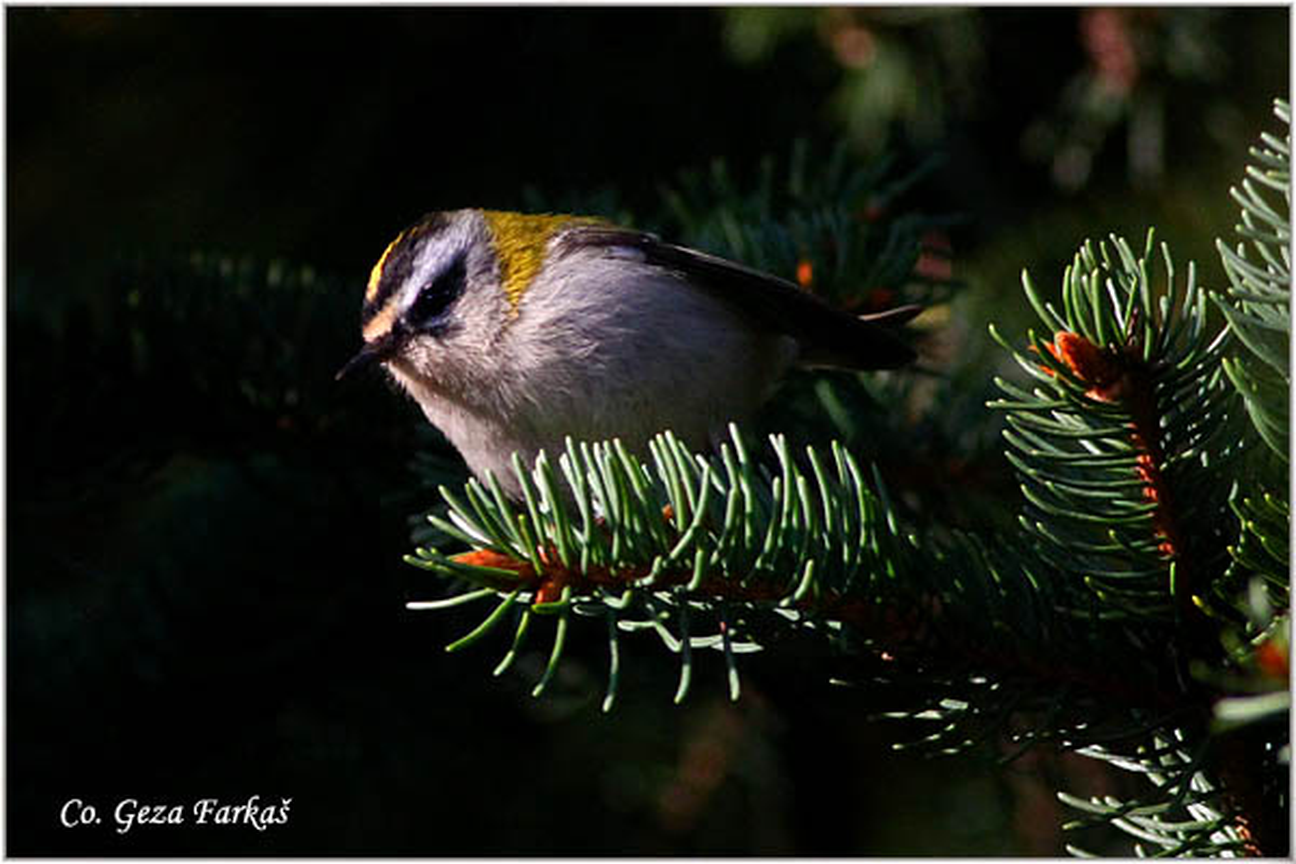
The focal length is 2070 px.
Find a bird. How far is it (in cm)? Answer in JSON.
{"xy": [592, 335], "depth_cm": 26.9}
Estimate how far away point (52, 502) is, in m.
0.29
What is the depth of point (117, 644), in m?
0.29
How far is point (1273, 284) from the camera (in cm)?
20.4
